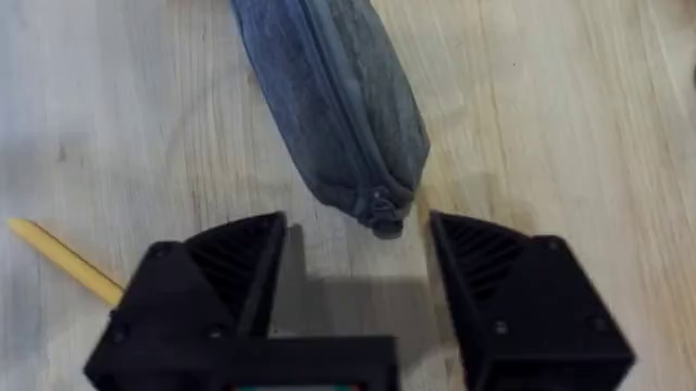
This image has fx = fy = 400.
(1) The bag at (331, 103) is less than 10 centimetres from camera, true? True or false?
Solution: False.
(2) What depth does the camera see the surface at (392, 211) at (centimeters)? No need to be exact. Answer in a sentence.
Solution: The surface at (392, 211) lies at roughly 20 centimetres from the camera.
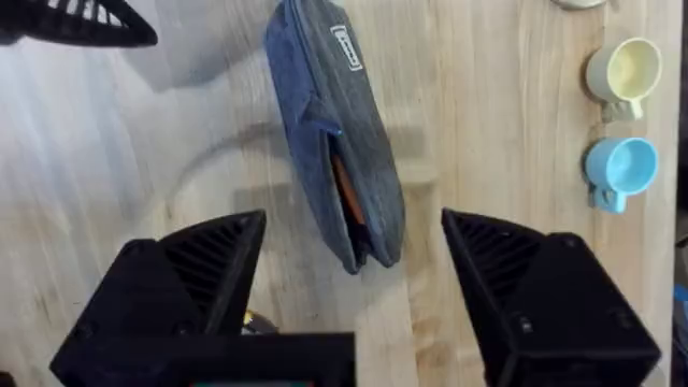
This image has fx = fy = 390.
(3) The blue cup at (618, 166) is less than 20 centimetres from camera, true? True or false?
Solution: False.
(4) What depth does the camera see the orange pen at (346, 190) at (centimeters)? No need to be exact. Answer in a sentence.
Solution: The orange pen at (346, 190) lies at roughly 29 centimetres from the camera.
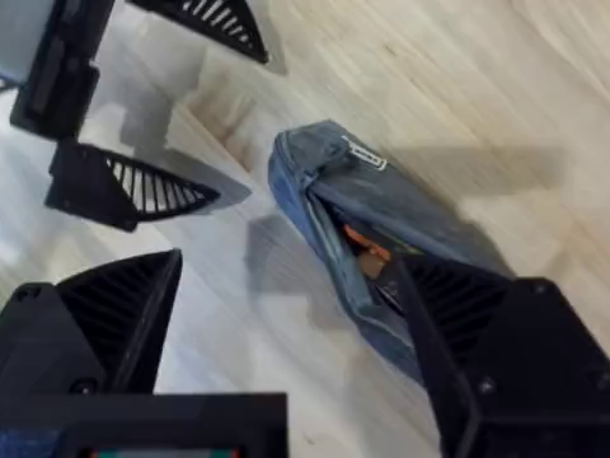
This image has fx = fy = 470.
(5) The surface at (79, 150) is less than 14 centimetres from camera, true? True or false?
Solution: False.
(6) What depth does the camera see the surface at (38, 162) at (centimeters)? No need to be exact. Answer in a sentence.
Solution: The surface at (38, 162) lies at roughly 40 centimetres from the camera.
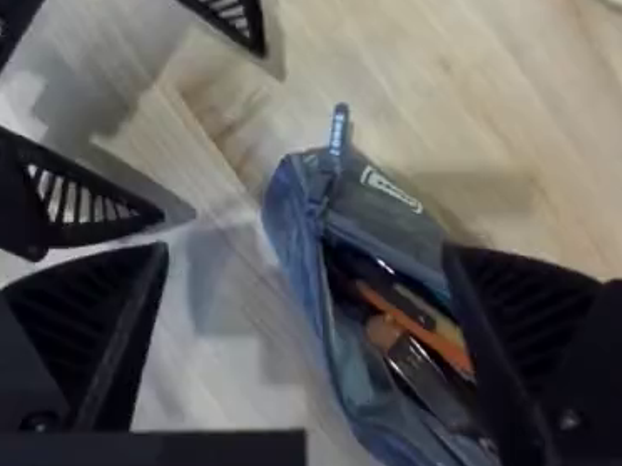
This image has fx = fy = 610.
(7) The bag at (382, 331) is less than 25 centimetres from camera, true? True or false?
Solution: False.
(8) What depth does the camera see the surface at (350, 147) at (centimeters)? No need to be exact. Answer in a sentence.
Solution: The surface at (350, 147) lies at roughly 38 centimetres from the camera.
